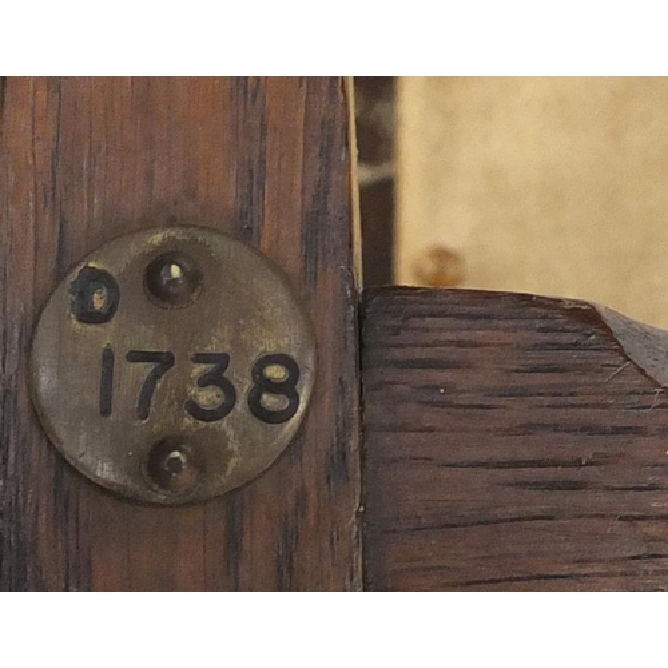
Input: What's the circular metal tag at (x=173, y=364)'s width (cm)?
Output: 2.5
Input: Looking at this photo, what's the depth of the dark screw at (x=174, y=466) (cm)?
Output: 13.6
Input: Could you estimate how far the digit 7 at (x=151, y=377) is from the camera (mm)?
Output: 138
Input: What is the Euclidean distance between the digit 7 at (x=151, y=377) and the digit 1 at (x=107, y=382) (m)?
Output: 0.004
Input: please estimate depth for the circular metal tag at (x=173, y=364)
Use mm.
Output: 138
